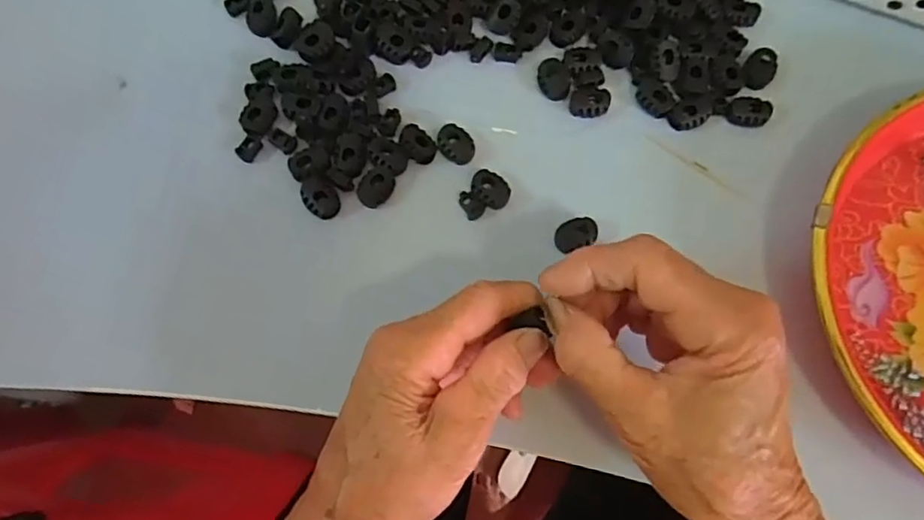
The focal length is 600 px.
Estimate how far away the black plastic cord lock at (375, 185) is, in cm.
31.1
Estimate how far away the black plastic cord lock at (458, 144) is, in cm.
31.9
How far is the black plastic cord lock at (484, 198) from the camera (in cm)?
31.1
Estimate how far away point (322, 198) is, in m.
0.304
